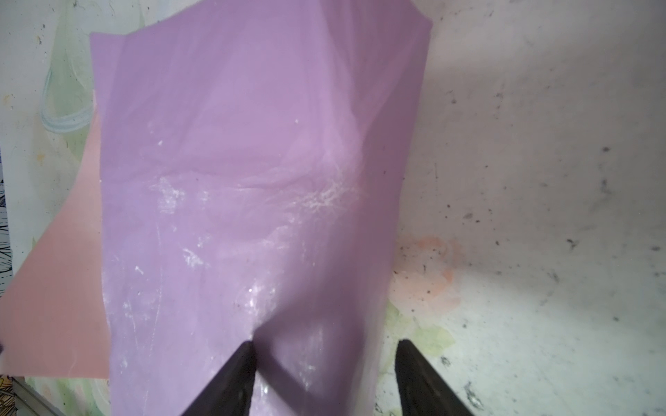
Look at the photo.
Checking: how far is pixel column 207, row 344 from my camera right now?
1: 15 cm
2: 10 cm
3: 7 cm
2: 10 cm
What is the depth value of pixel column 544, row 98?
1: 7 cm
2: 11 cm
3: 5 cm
2: 11 cm
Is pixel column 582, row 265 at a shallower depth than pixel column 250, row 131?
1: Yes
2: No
2: No
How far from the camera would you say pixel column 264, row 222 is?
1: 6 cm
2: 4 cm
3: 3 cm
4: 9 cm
4: 9 cm
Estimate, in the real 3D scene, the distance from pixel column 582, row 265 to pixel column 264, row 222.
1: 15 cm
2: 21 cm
1: 15 cm
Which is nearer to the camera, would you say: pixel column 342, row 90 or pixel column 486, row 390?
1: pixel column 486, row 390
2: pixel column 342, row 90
2: pixel column 342, row 90
